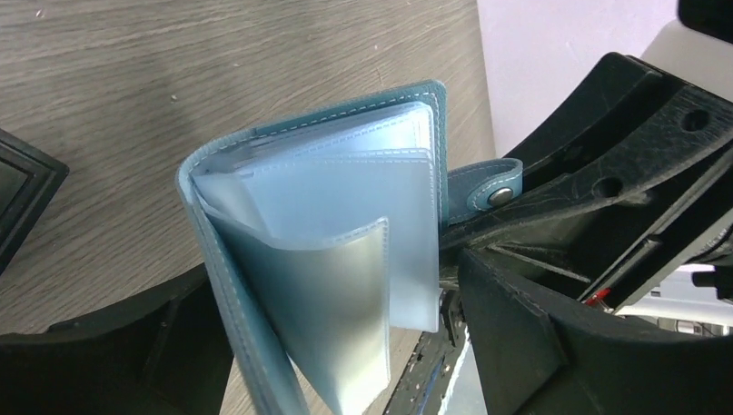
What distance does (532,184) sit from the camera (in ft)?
0.528

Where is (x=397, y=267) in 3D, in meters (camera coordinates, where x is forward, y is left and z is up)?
(0.124, -0.010, -0.019)

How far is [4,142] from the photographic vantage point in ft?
0.362

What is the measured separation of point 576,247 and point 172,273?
178mm

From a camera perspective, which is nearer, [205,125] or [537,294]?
[537,294]

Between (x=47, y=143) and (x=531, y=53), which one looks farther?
(x=531, y=53)

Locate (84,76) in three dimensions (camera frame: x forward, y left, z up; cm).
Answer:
(14.7, 10.8, 5.0)

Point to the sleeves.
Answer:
(357,286)

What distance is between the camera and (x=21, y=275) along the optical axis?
5.15 inches

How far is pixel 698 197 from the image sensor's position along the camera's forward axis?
0.145 m

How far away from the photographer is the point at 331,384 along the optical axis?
0.113 m

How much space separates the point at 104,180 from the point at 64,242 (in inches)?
1.08

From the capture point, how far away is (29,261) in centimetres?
13.3

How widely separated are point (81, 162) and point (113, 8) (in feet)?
0.213

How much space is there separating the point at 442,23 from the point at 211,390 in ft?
1.601

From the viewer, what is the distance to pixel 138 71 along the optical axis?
16.5 cm

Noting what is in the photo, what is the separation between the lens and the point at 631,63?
0.152 meters

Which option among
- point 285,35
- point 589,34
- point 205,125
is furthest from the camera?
point 589,34
